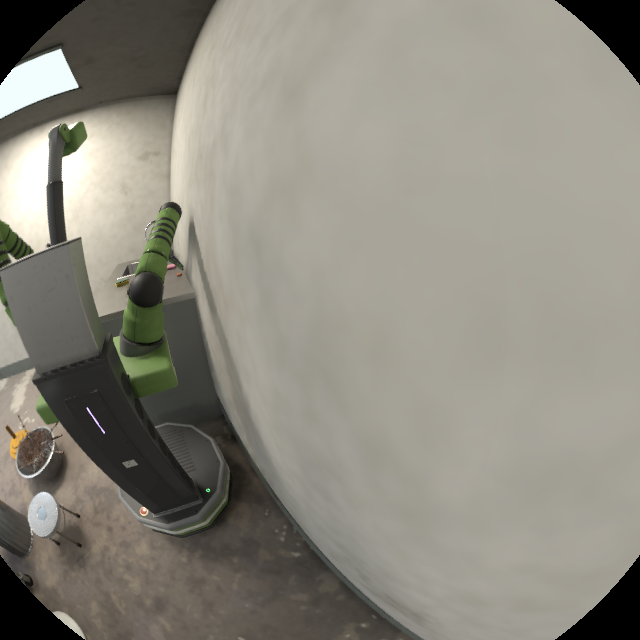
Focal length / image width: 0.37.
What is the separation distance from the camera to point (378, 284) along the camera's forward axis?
181 mm

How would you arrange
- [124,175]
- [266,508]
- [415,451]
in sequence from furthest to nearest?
1. [124,175]
2. [266,508]
3. [415,451]

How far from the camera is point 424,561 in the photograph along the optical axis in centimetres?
19.3

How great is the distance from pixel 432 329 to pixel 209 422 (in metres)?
1.674

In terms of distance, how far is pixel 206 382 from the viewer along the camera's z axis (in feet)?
4.362

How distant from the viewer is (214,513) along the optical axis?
75.4 cm

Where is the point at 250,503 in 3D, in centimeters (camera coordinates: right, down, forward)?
(-36.6, 96.6, 96.5)

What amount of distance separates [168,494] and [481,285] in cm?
107.9

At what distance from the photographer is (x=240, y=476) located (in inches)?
43.53

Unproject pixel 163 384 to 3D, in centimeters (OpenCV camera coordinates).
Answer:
(-45.9, 18.9, 58.1)

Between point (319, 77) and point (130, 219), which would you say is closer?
point (319, 77)

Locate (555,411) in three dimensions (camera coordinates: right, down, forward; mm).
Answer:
(138, 54, 84)

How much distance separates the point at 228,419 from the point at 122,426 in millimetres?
941

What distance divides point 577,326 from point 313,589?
1300mm

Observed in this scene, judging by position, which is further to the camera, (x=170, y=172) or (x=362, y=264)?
(x=170, y=172)

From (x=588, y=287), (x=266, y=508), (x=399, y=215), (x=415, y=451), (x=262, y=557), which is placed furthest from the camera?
(x=266, y=508)

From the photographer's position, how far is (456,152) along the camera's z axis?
0.329ft

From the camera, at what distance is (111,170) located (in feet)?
4.539

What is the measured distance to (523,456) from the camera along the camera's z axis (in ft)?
0.331

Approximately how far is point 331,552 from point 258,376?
0.701 meters

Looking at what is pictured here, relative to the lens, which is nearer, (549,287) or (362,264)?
(549,287)

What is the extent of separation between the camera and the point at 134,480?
1.637 feet

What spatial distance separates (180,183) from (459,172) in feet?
4.969
